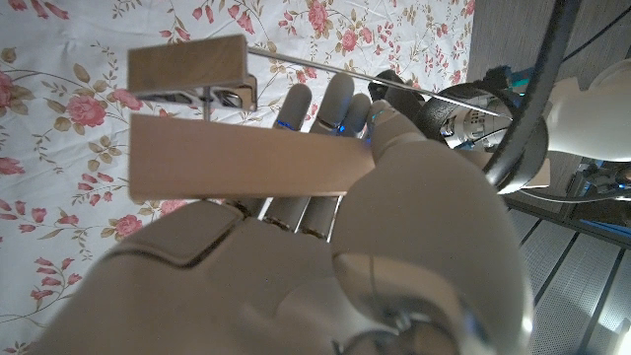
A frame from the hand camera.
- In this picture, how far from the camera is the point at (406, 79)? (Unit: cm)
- Around 76.4 centimetres.
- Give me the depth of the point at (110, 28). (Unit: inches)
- Around 14.5 inches.
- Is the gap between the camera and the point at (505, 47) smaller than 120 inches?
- Yes.
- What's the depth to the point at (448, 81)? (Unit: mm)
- Around 893 millimetres.
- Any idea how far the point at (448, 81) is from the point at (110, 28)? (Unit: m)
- Around 1.030 metres.
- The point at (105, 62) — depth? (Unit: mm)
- Around 379 millimetres.
